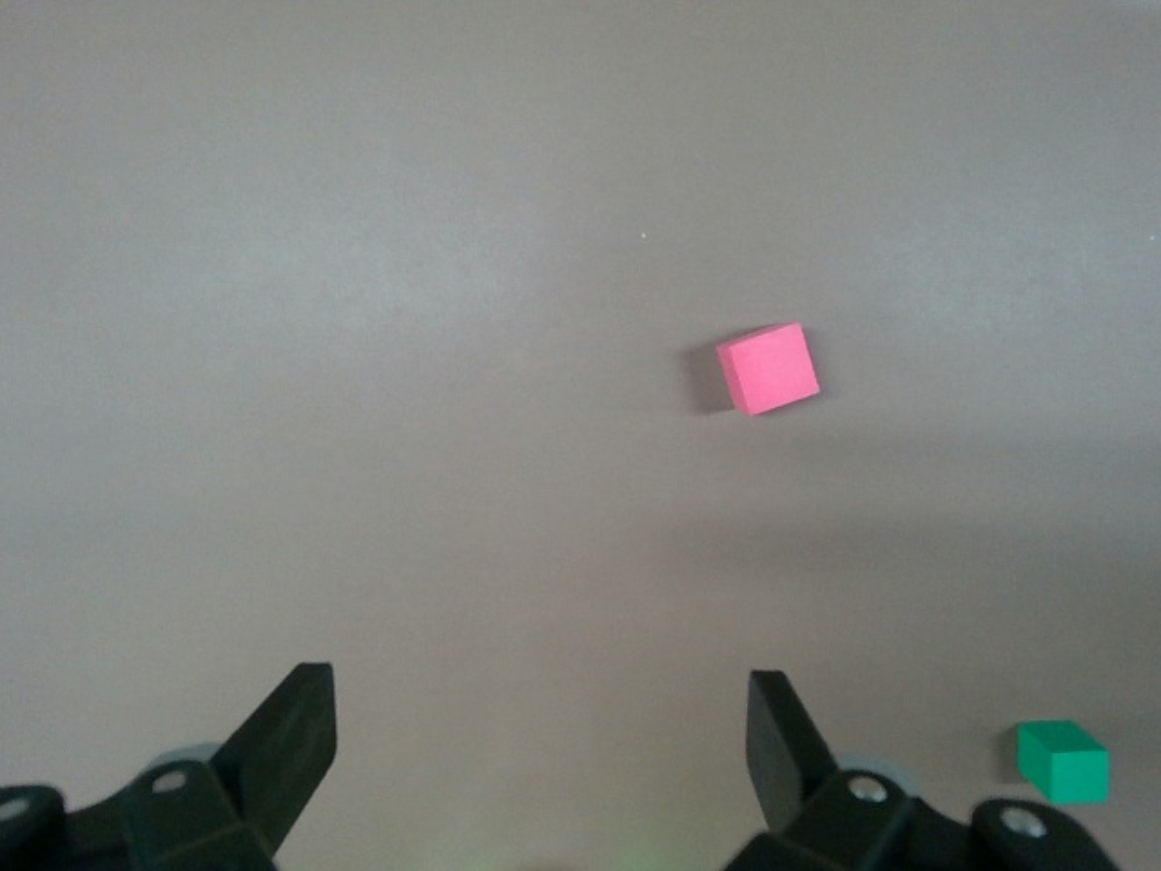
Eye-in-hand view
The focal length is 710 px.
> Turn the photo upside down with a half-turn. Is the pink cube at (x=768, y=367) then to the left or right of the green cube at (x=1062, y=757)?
right
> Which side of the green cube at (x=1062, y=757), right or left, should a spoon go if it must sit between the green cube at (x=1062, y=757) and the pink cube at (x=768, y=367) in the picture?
left
